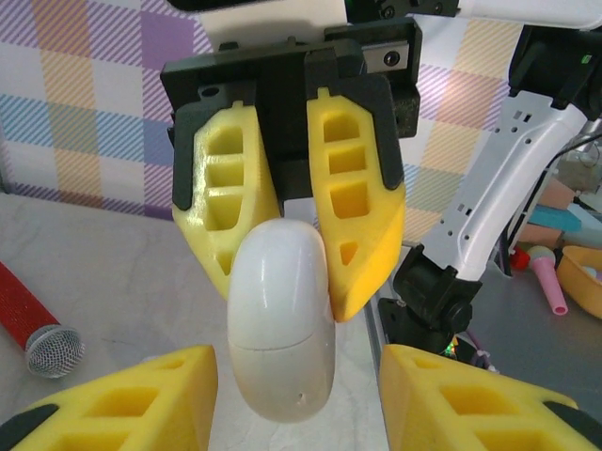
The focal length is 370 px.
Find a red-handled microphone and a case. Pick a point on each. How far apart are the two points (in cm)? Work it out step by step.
Red-handled microphone: at (42, 329), depth ≈ 37.2 cm
Case: at (283, 329), depth ≈ 7.1 cm
Offset in the image plane ≈ 26.9 cm
Depth offset = 37.2 - 7.1 = 30.1 cm
Total distance = √(offset in the image plane² + depth offset²) = √(26.9² + 30.1²) = 40.4 cm
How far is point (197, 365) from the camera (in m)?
0.075
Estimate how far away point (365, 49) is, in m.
0.133
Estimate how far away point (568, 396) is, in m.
0.477
